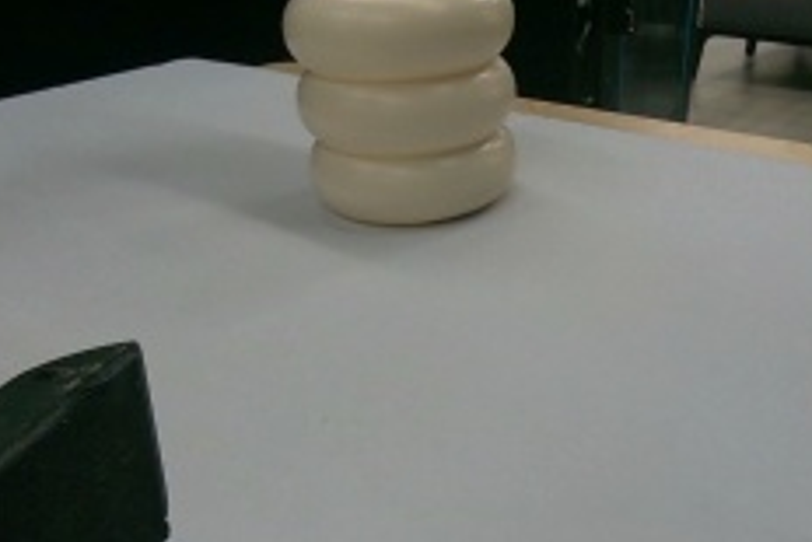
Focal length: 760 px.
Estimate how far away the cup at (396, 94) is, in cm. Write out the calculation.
Real size ≈ 9.7 cm
Edge pixels: (299, 94), (512, 94)
Size in the image = 512 − 299 = 213 px
Depth = focal length × real size ÷ size in the image = 760 × 9.7 ÷ 213 = 34.6 cm
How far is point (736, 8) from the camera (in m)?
2.905
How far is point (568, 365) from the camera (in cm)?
25.5
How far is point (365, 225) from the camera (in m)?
0.363
